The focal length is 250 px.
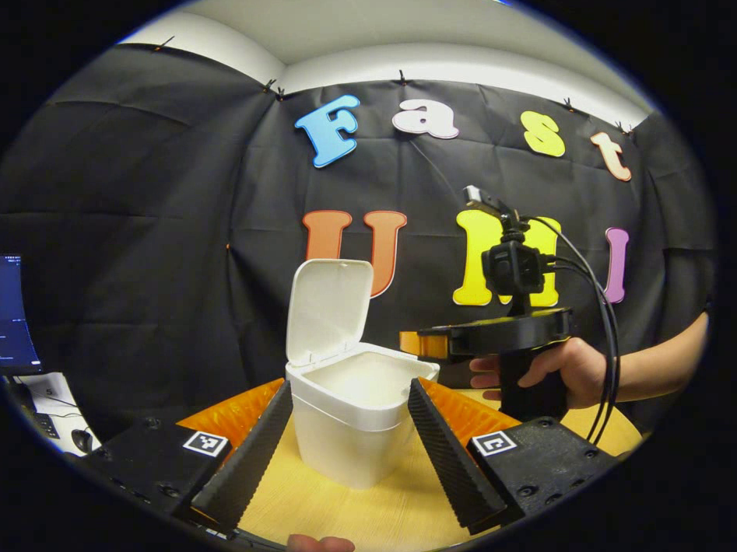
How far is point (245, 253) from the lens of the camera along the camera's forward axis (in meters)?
0.756

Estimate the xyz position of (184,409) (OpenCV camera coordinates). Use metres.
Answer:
(-0.624, 0.516, 0.553)

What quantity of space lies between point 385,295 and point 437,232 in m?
0.258

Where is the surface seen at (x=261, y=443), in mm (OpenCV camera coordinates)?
(-46, 83, 77)

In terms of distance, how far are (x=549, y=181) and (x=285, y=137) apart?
97.2 cm

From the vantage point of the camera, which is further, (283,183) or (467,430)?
(283,183)

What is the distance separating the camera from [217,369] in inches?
27.82

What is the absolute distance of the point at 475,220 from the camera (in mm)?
653

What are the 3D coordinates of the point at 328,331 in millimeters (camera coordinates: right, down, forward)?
(-68, 107, 406)

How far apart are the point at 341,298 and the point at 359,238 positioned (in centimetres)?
35.5

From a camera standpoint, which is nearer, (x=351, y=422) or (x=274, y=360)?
(x=351, y=422)

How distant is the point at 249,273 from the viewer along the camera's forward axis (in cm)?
76.6

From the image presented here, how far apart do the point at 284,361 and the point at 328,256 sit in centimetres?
45.5

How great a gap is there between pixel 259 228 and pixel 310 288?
0.530 m

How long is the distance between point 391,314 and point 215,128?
3.166 ft

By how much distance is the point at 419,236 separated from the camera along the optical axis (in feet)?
2.271

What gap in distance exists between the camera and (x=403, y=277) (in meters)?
0.702

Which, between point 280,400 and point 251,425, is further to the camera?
point 280,400

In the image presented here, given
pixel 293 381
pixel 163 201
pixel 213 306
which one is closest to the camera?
pixel 293 381

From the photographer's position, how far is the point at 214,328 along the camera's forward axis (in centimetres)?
71.3

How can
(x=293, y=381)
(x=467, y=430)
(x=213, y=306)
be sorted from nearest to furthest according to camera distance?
(x=467, y=430) < (x=293, y=381) < (x=213, y=306)

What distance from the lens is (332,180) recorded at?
75.3 centimetres

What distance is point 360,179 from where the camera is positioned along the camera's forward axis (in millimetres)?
734
